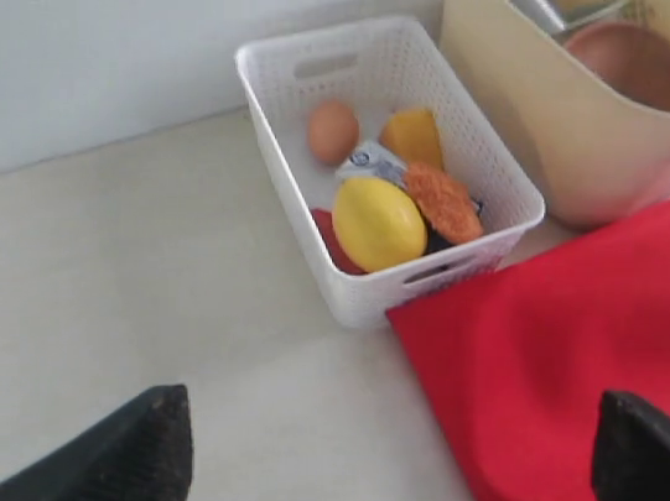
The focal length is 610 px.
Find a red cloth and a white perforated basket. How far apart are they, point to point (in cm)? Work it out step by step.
Red cloth: pixel (664, 306), depth ≈ 44.1 cm
White perforated basket: pixel (378, 64), depth ≈ 50.0 cm
Offset across the image ≈ 28.4 cm
Depth offset = 50.0 - 44.1 = 5.9 cm
Straight-line distance = √(offset across the image² + depth offset²) = √(28.4² + 5.9²) = 29.0 cm
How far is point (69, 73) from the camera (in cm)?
42.6
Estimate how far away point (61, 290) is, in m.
0.42
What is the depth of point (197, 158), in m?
0.49
